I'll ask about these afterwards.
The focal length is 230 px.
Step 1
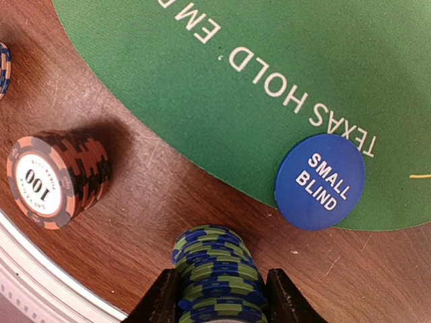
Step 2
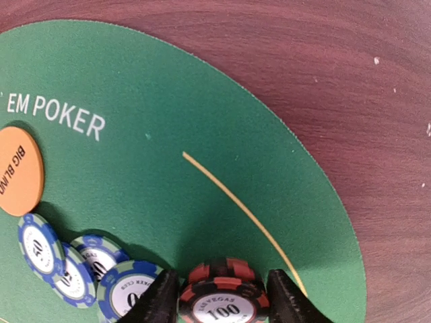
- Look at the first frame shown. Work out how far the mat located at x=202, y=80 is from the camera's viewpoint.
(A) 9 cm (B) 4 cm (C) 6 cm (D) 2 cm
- A
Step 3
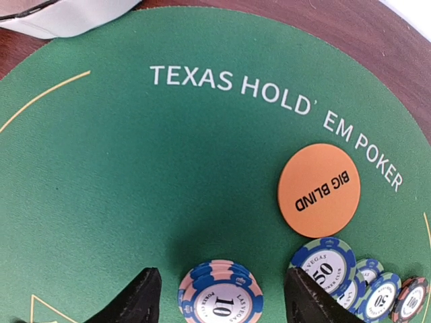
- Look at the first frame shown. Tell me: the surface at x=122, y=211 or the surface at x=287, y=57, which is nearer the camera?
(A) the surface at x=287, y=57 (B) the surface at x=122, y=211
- A
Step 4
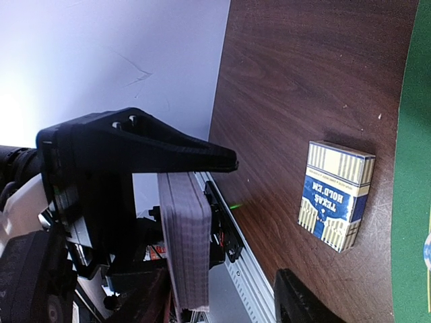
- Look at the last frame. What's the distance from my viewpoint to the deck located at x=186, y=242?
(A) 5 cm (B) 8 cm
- B
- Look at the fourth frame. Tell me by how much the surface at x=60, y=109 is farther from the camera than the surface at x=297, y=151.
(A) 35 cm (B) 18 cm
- B
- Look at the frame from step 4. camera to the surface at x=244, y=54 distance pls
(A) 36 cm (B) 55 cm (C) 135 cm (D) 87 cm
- A
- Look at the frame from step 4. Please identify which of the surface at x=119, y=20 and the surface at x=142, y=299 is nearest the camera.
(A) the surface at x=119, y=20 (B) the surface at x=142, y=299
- B
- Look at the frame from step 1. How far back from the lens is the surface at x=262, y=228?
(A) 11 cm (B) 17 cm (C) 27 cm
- A
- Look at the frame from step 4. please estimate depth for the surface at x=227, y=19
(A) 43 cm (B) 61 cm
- A
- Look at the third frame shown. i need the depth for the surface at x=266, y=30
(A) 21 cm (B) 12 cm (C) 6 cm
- B
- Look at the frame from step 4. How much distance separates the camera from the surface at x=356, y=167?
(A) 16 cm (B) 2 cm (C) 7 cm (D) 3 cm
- A
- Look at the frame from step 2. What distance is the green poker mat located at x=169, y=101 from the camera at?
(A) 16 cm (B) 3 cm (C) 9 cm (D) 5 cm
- C
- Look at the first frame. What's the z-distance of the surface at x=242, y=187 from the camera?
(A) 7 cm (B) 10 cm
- B
